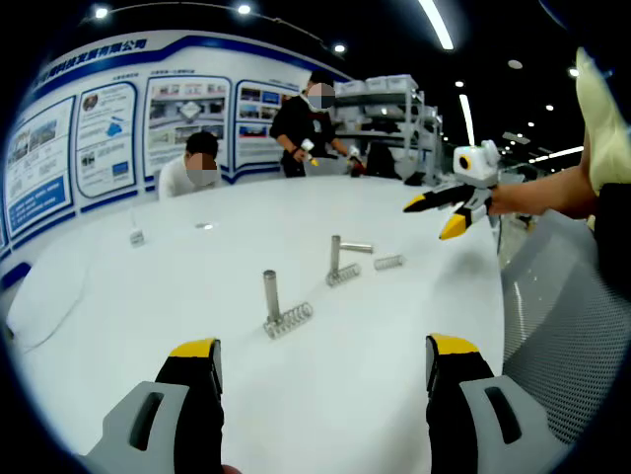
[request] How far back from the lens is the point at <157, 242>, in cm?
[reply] 35.7
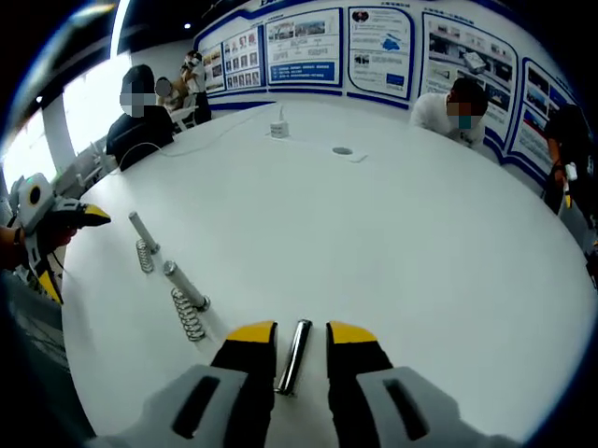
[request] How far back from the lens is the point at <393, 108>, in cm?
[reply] 154.2
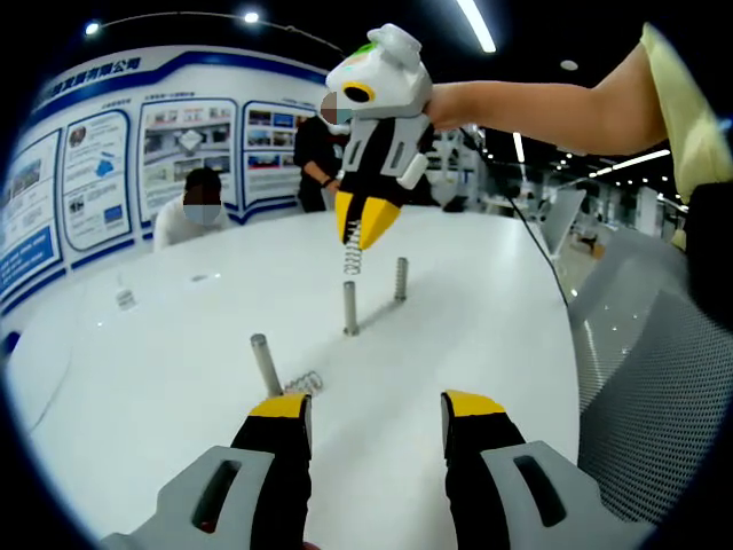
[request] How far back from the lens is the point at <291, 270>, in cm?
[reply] 43.6
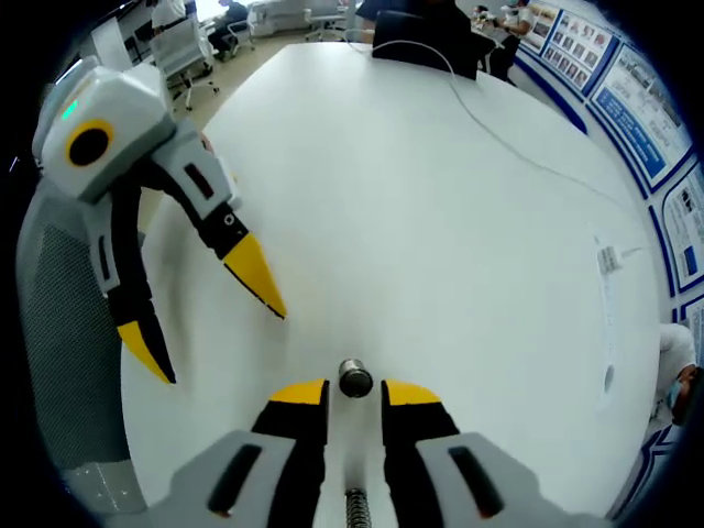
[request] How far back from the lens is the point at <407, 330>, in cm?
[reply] 15.9
